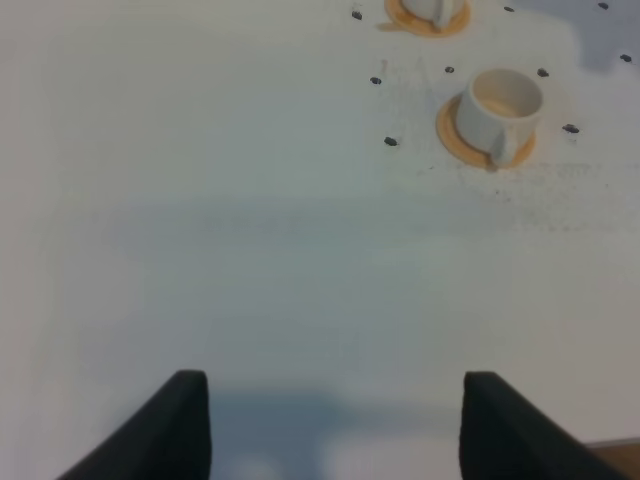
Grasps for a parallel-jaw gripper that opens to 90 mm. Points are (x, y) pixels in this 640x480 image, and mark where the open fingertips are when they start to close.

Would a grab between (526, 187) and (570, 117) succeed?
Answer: No

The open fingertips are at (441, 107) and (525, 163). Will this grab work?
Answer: Yes

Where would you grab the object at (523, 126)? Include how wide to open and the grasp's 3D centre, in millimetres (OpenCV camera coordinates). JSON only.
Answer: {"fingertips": [[441, 136], [550, 115]], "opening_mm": 89, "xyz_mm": [125, -86, 444]}

